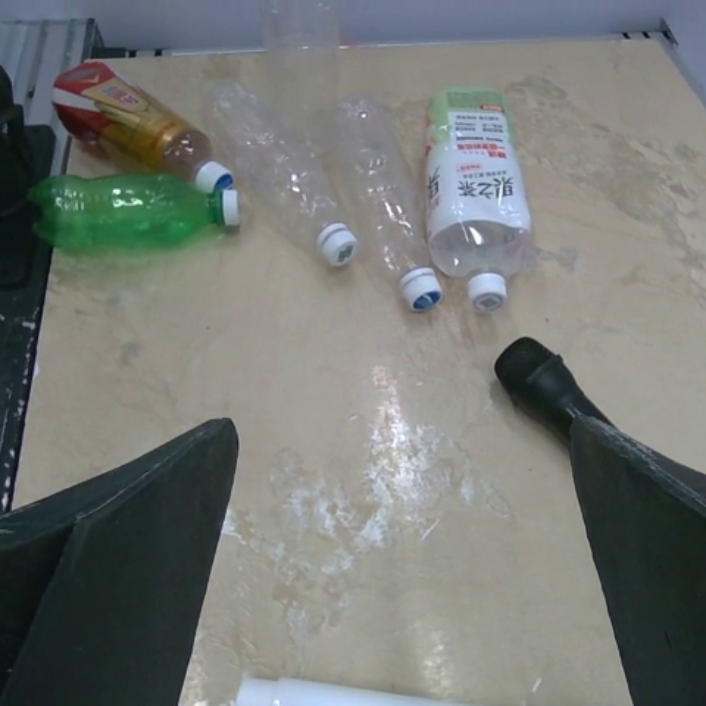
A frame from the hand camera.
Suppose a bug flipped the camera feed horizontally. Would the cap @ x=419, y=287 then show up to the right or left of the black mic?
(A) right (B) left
(A) right

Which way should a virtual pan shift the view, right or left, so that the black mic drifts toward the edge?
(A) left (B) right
(A) left

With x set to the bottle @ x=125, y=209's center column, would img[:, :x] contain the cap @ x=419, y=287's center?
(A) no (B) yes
(A) no

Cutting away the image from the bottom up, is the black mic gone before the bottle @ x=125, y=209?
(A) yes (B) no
(A) yes

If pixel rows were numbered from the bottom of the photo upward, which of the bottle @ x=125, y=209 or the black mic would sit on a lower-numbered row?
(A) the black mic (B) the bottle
(A) the black mic

